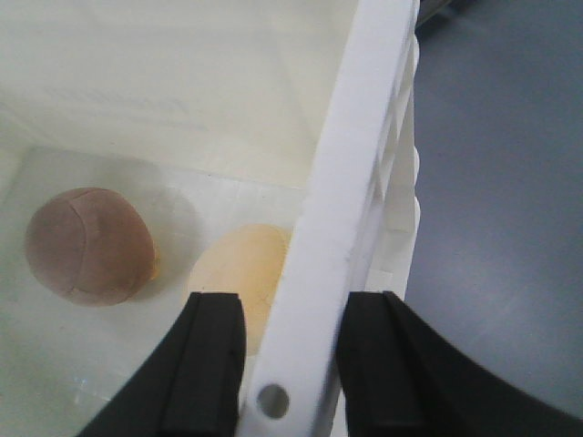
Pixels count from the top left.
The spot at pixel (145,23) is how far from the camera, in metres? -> 0.220 m
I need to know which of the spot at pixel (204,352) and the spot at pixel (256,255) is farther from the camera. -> the spot at pixel (256,255)
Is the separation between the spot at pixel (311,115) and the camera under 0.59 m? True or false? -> true
